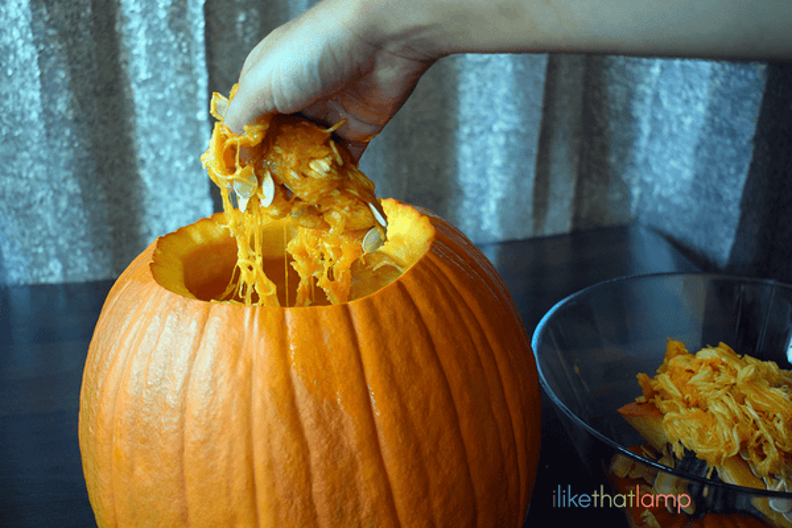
### At what distance from the camera does the cut edge of pumpkin near x=217, y=256 appear?
~0.647 m

### Figure out the length of the pumpkin near x=309, y=394.
~0.256 m

### how long the cut edge of pumpkin near x=217, y=256 is?
~0.187 m

